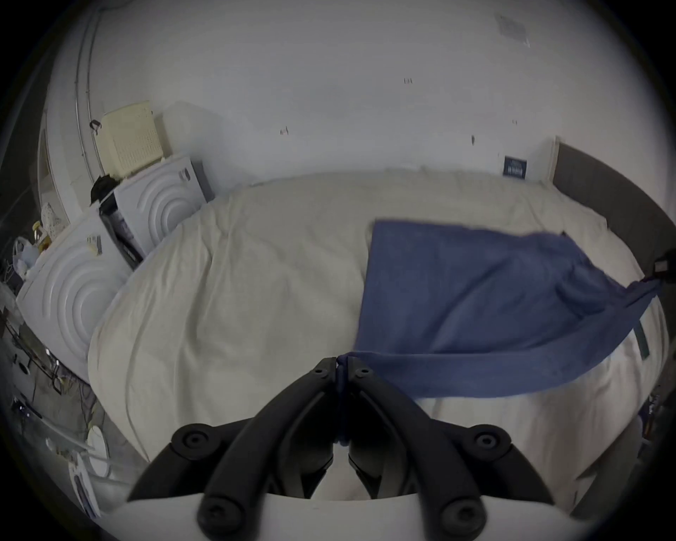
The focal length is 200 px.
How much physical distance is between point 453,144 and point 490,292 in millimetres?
938

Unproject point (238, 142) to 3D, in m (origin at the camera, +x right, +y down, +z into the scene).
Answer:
(-0.581, -0.744, 0.923)

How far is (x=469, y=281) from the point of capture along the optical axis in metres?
0.273

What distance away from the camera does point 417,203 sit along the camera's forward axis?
500 mm

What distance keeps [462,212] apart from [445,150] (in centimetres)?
65.0

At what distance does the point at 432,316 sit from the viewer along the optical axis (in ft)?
0.808

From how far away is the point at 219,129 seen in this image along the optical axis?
86.3cm

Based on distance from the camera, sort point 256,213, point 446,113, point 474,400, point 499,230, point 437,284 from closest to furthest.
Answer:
point 474,400 → point 437,284 → point 499,230 → point 256,213 → point 446,113

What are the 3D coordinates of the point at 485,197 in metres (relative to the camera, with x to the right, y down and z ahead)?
(0.467, -0.230, 0.498)

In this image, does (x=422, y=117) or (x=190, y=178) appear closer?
(x=422, y=117)

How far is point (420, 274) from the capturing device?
300 mm

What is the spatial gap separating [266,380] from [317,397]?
187 millimetres

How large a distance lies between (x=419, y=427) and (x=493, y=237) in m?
0.433

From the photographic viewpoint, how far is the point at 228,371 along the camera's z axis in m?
0.228

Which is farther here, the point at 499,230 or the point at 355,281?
the point at 499,230

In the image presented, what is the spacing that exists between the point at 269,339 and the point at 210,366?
10.4cm

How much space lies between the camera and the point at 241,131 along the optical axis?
87.5 centimetres

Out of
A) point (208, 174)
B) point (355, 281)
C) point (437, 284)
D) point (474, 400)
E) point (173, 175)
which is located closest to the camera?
point (474, 400)

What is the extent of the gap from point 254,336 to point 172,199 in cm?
104.3

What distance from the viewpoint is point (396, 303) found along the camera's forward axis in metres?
0.270

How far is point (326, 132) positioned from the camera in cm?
86.0

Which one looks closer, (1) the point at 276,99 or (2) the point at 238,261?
(2) the point at 238,261

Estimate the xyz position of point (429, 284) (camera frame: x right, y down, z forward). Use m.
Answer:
(0.137, 0.021, 0.284)
